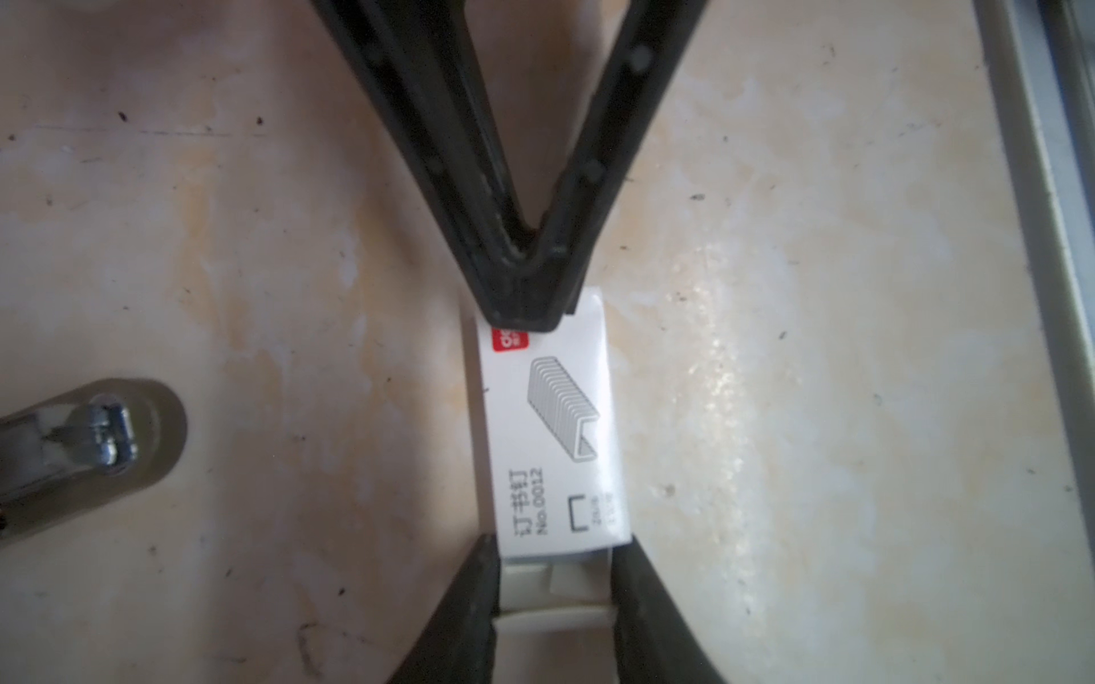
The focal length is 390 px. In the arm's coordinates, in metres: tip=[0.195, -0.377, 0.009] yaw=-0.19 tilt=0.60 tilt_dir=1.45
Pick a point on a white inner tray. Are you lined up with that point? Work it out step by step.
White inner tray: pixel (554, 591)
Spot straight below the gripper: (552, 560)
Error right in the image ≈ 0.000 m
Error up in the image ≈ -0.004 m
Image right, in the arm's axes = (cos(yaw), sin(yaw)) = (cos(-0.19), sin(-0.19)) = (0.982, -0.189)
Image up, in the arm's axes = (-sin(yaw), cos(yaw)) = (0.189, 0.982)
Move = error right × image right + error up × image up = 0.000 × (0.982, -0.189) + (-0.004) × (0.189, 0.982) = (-0.001, -0.004) m
New position = tip + move = (0.195, -0.377) + (-0.001, -0.004) = (0.194, -0.381) m
Length of the move = √((-0.001)² + (-0.004)²) = 0.004 m
Lined up (within 0.02 m)? 0.004 < 0.02, so yes
